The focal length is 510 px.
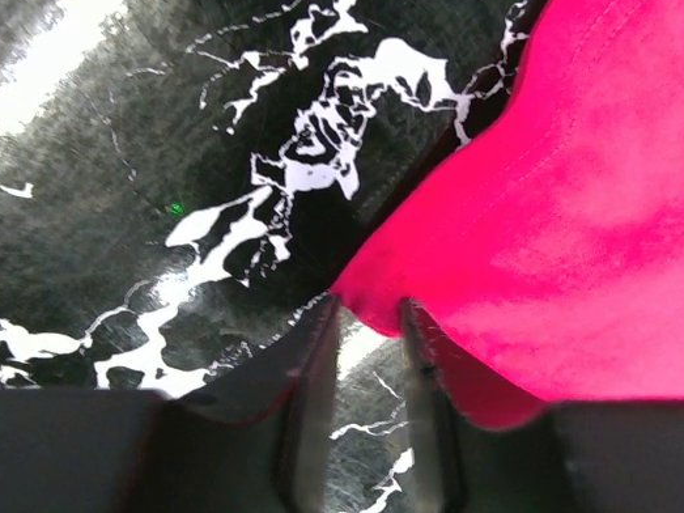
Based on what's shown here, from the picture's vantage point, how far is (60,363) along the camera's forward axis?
0.474 ft

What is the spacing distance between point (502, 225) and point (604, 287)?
4.9 cm

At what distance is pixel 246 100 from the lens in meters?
0.123

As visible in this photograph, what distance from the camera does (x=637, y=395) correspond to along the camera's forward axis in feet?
0.652

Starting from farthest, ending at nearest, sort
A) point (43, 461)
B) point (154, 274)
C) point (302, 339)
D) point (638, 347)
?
point (638, 347) > point (154, 274) > point (302, 339) > point (43, 461)

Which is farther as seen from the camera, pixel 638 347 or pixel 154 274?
pixel 638 347

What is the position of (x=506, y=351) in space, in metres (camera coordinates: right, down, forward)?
(0.058, 0.033, 0.175)

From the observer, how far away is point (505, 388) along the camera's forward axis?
0.280ft

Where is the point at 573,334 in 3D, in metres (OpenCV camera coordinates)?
(0.082, 0.028, 0.176)

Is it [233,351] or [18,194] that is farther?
[233,351]

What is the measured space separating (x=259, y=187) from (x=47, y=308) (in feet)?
0.209

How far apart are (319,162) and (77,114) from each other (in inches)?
2.24

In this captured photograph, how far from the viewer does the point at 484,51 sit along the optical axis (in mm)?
128

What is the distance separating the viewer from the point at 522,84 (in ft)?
0.425

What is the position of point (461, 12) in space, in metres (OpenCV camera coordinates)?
(0.029, -0.060, 0.123)

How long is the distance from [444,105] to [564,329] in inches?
3.66

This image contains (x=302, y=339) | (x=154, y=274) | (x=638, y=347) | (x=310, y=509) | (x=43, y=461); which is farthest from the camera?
(x=638, y=347)

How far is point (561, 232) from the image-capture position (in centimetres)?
15.3

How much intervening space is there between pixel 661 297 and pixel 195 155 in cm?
16.1

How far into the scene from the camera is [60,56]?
0.371 feet

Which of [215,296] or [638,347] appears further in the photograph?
[638,347]

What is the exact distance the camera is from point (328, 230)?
0.465ft

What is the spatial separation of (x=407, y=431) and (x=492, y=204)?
9.1 centimetres
